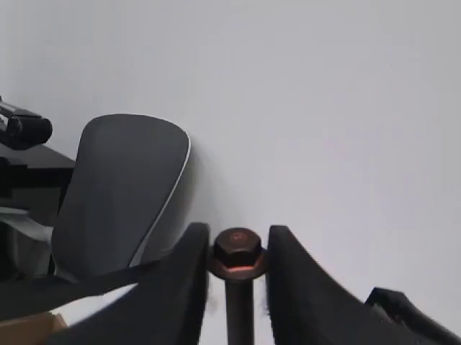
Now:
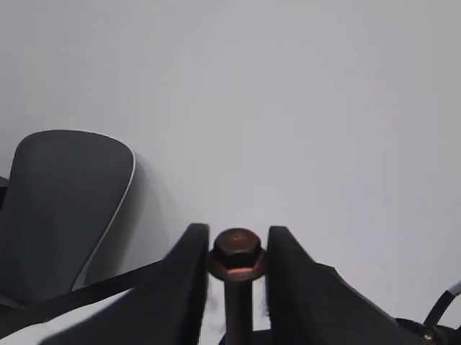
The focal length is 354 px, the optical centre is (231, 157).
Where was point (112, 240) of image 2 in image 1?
[167, 222]
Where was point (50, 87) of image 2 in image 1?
[114, 73]
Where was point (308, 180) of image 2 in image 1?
[371, 168]
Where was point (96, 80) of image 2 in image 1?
[156, 66]
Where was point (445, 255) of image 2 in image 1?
out of view
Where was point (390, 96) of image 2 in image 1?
out of view
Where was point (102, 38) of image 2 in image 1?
[162, 23]
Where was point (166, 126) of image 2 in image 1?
[221, 110]
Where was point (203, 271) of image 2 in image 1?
on the gripper
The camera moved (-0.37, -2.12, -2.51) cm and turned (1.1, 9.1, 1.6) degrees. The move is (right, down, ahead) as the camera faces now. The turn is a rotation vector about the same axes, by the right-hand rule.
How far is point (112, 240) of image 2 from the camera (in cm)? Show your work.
In image 1: (167, 222)
Lens distortion: small
Without the rotation = (167, 222) rotated by (-1.1, -9.1, -1.6) degrees = (108, 235)
Parallax in y = 235 − 240 = -5 px, too small to triangulate
Depth ≈ 104.2 cm
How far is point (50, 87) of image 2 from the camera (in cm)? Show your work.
In image 1: (114, 73)
Lens distortion: small
Without the rotation = (114, 73) rotated by (-1.1, -9.1, -1.6) degrees = (46, 79)
Parallax in y = 79 − 87 = -8 px, too small to triangulate
Depth ≈ 117.2 cm
